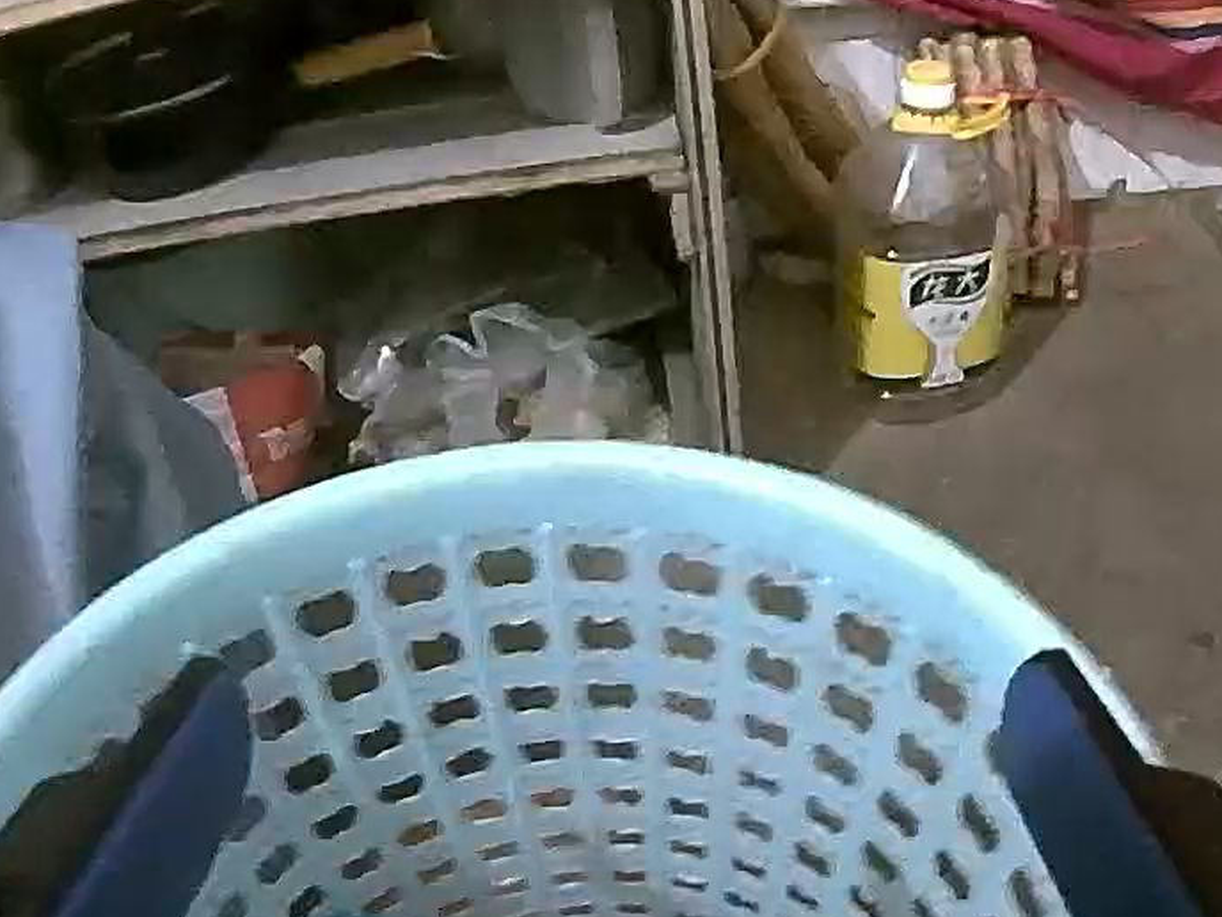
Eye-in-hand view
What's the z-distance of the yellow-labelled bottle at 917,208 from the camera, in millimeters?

951 mm

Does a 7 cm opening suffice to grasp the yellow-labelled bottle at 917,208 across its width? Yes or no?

no

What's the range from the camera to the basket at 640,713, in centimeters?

29.6 cm

